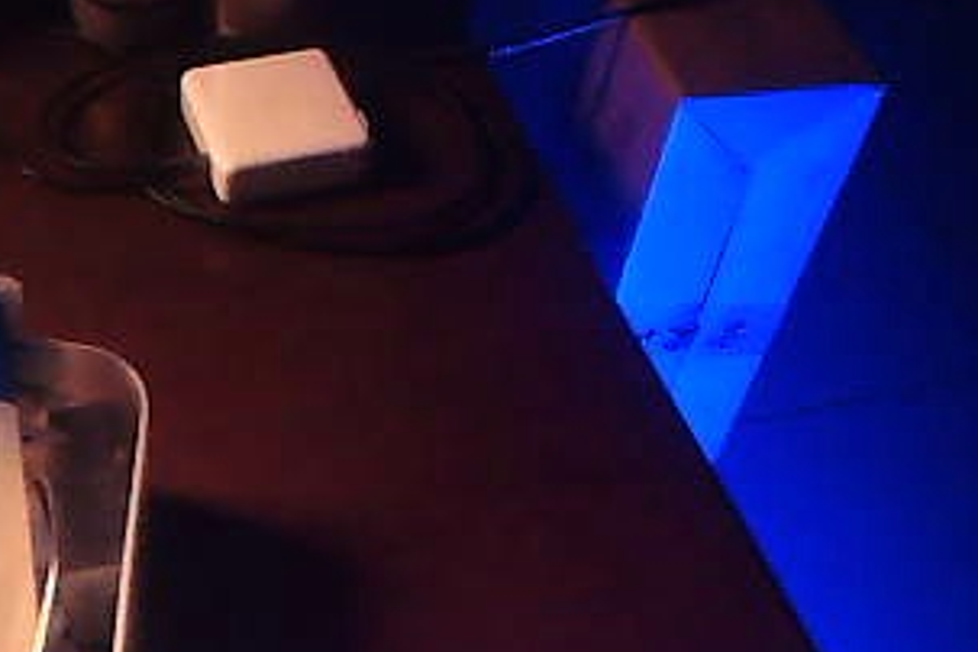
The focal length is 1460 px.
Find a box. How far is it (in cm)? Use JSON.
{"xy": [727, 101], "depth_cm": 75.0}
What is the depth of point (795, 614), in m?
0.584
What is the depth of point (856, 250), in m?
1.798
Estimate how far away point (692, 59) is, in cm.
76.7
